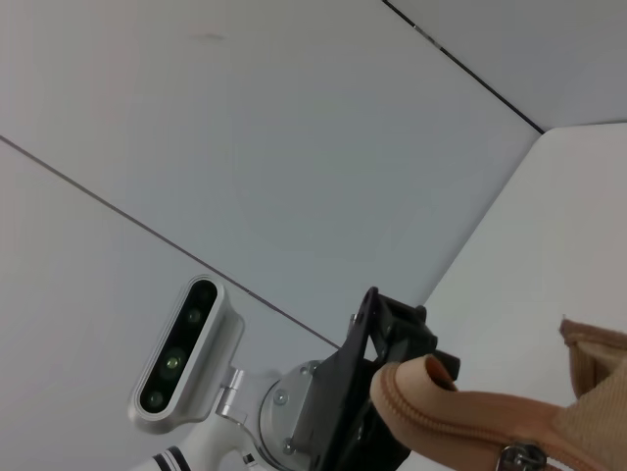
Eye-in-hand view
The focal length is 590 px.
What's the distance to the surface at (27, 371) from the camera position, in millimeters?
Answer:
approx. 715 mm
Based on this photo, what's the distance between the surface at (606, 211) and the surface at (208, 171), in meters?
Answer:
approx. 0.445 m
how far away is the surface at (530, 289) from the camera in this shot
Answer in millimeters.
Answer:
approx. 633 mm
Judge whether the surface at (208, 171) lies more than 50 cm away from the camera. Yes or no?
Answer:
yes
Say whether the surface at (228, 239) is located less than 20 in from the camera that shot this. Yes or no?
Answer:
no
